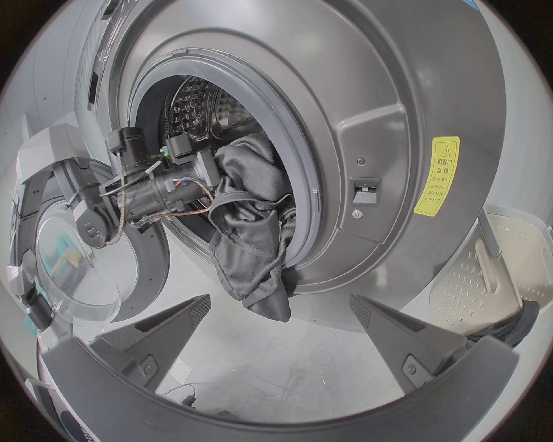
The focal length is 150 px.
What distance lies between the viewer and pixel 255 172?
0.17 metres

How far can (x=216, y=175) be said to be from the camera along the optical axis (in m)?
0.17

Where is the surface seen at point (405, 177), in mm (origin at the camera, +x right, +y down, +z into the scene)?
(80, -27, 75)

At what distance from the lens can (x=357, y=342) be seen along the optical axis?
0.33 meters

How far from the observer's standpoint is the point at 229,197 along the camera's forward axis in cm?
16.1

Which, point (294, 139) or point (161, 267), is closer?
point (294, 139)

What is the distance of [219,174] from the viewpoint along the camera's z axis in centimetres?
17.8

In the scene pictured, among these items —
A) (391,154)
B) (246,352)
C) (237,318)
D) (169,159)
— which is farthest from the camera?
(237,318)

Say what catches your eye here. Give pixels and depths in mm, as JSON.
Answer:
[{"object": "floor", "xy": [259, 356], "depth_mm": 369}]

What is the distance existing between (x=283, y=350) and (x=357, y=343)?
0.737 ft

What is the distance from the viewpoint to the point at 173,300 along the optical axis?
1.946 feet

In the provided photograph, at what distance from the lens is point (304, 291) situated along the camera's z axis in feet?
0.80

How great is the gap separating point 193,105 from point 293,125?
44.5 cm

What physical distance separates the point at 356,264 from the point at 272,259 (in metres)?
0.11

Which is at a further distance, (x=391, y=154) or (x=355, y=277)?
(x=355, y=277)

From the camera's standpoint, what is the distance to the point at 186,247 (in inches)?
14.55

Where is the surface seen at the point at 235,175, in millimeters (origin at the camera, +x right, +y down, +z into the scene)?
(-52, -55, 176)
